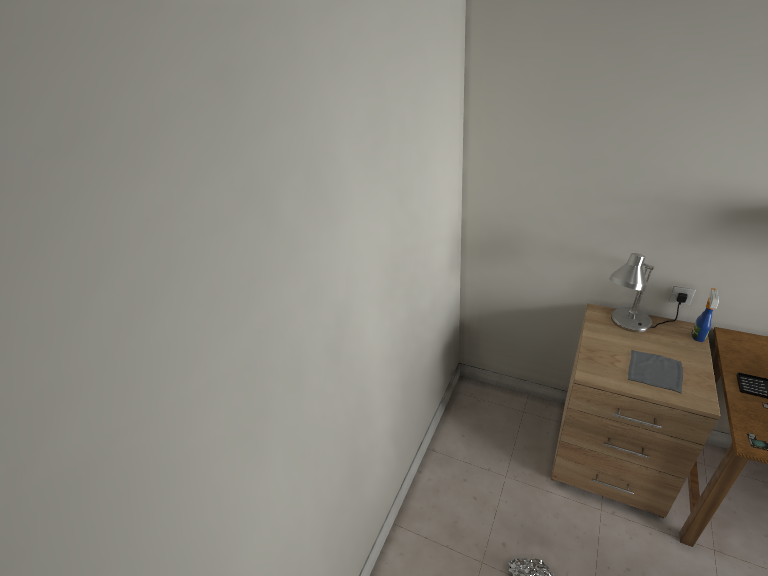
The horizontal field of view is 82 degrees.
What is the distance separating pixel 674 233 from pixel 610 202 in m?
0.287

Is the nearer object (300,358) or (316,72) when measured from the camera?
(316,72)

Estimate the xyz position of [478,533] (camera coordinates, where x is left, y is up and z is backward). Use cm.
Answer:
(-44.1, -114.6, -206.2)

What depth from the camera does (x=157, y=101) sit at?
2.145 ft

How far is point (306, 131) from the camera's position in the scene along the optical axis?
98.5cm

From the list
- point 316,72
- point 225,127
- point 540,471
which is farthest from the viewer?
point 540,471

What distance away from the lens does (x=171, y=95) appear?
2.206ft

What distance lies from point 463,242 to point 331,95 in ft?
4.661

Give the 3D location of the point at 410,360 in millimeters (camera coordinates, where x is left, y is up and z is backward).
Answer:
(-117, -320, -1951)

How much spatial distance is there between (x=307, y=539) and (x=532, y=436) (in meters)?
1.530

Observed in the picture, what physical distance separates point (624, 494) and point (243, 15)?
2.350 metres

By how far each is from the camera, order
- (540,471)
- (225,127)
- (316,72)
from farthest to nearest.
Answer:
(540,471), (316,72), (225,127)

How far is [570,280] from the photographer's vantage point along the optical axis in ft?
7.186

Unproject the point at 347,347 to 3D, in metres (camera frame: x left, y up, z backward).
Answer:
(0.113, -0.184, -1.369)

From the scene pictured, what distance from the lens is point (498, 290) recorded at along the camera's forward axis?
94.82 inches

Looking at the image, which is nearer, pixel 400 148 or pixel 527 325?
pixel 400 148

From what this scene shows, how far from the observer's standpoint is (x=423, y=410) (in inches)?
90.48

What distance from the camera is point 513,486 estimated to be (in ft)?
7.334

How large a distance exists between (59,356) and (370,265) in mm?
917

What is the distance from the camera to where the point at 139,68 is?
62.0 cm

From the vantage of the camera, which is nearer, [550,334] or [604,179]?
[604,179]

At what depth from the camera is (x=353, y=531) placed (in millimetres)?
1712

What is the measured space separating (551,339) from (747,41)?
58.82 inches
